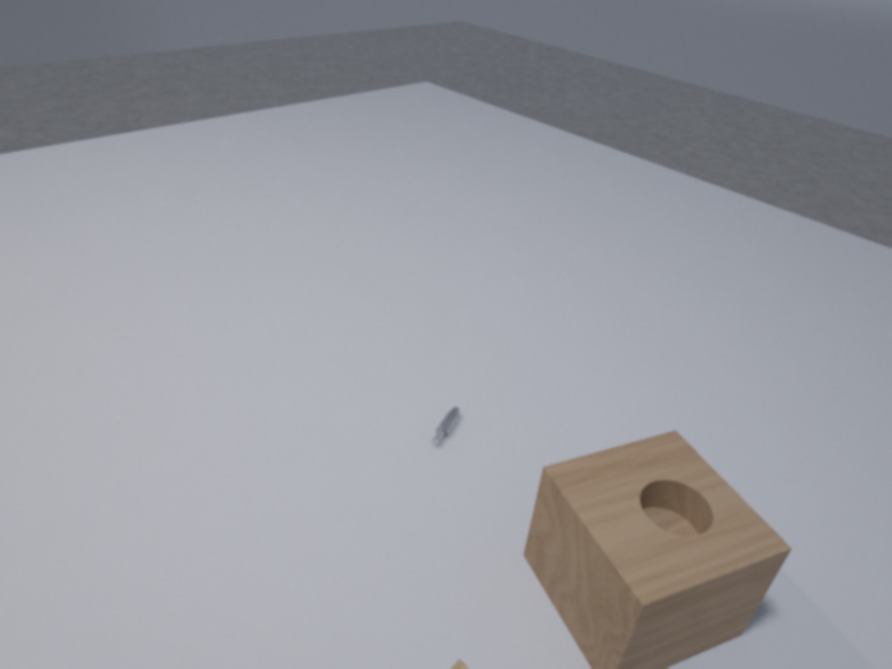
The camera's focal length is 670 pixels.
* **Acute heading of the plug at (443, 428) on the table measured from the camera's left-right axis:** 66 degrees
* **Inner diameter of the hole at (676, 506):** 0.035m
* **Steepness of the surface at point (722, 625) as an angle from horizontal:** 90 degrees
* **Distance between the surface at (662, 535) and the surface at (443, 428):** 0.178m
